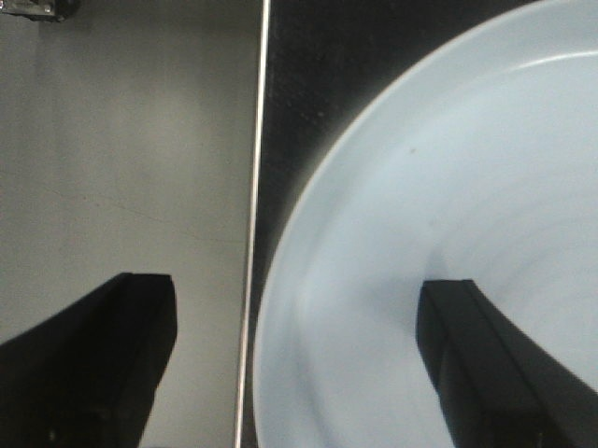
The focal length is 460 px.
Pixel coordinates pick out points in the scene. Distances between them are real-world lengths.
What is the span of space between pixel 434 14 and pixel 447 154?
0.037 meters

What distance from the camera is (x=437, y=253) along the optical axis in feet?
0.416

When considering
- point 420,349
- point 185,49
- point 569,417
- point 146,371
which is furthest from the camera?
point 185,49

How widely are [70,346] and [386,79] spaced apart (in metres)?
0.096

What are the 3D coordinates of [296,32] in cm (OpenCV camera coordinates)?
(0.2, -4.6, 12.1)

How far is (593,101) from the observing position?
0.404 feet

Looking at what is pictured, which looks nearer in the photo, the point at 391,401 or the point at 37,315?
the point at 391,401

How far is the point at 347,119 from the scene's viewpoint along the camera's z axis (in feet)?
0.402

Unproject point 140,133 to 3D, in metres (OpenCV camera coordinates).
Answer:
(-0.299, -0.149, 0.944)

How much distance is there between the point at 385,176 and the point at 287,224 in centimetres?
3.1

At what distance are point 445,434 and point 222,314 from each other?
831 mm

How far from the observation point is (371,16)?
0.398ft

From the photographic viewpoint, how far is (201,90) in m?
0.938

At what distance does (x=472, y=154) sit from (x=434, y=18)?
3.7 centimetres

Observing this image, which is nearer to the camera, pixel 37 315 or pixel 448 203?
pixel 448 203

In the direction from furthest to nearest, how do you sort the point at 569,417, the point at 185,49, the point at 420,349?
the point at 185,49 > the point at 420,349 > the point at 569,417

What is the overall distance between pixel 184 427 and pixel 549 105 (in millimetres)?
950

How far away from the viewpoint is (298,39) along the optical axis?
0.399 ft

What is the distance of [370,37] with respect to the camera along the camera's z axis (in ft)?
0.399

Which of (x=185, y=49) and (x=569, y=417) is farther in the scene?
(x=185, y=49)

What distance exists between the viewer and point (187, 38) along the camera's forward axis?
92.9 centimetres

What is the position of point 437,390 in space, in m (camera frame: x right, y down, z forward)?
(0.033, 0.041, 0.104)

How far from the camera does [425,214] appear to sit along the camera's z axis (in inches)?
4.95
